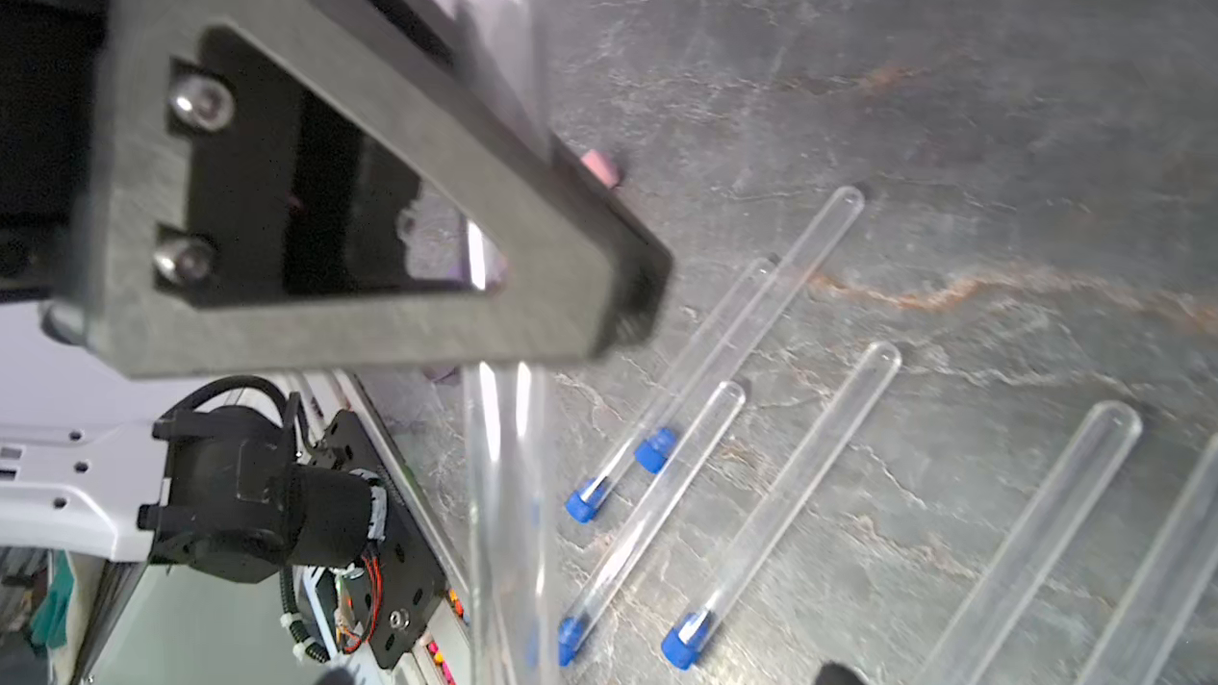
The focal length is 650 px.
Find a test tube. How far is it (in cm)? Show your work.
Position in the image: (773, 513)
Opposite edges: (671, 661), (892, 345)
Span in pixels = sqrt((892 - 671)^2 + (661 - 345)^2) = 386 px
Actual span ≈ 15.9 cm
Depth = focal length * actual span / span in pixels = 650 * 15.9 / 386 = 26.8 cm
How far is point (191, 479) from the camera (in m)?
0.364
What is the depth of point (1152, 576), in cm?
20.5
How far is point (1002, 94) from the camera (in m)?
0.278
